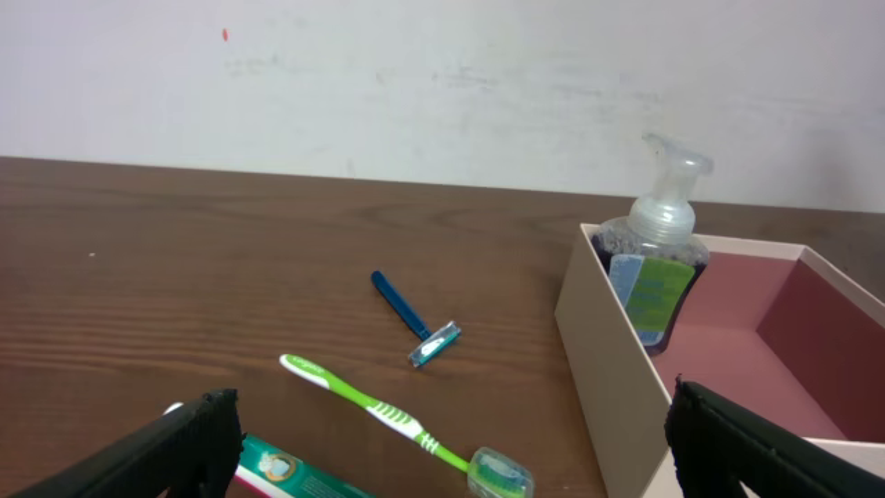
If the blue ribbed handle were pushed sideways until it fit snugly against the bottle located at <653, 255>, which way would it travel in the photo, left or right? Answer in JSON. -> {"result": "right"}
Suppose a straight sweep across the picture passes the bottle located at <653, 255> and then the blue ribbed handle. Does it end on the left or right side? Answer in JSON. -> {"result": "left"}
